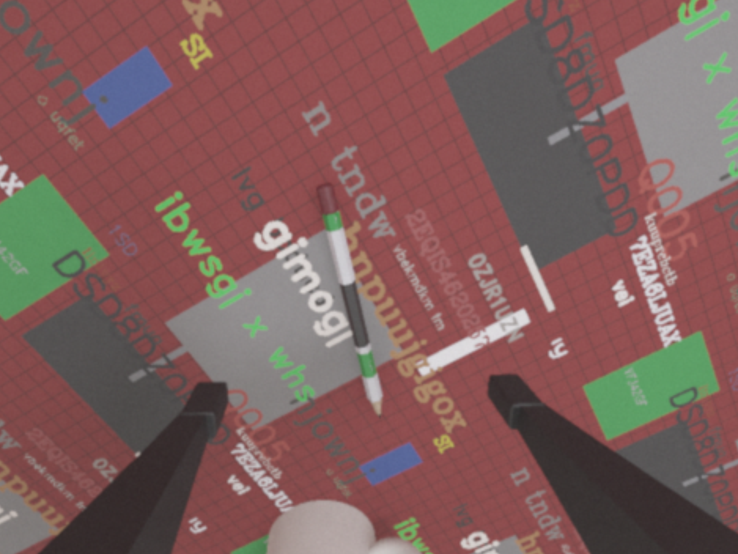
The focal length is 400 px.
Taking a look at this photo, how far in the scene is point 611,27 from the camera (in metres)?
0.197

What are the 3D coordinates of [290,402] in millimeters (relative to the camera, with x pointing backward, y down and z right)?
(-250, 77, -51)

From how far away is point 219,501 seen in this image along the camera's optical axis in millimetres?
271

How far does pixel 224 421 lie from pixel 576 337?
0.726 feet

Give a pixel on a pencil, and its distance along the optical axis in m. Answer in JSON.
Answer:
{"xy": [350, 291], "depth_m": 0.219}

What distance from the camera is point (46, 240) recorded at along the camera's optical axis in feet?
0.640

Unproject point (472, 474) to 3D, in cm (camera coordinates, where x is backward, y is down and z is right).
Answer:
(-28.8, 13.3, 6.7)

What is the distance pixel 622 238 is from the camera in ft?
0.780

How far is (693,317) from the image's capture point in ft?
0.861

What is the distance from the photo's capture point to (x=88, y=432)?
24.0 cm

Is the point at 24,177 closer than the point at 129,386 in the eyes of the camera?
Yes

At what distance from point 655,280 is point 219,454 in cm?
28.3

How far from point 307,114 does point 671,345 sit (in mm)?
255

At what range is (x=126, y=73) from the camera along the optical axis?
17.4 cm

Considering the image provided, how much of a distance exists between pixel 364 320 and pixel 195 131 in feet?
0.435

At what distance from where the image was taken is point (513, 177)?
0.217 meters
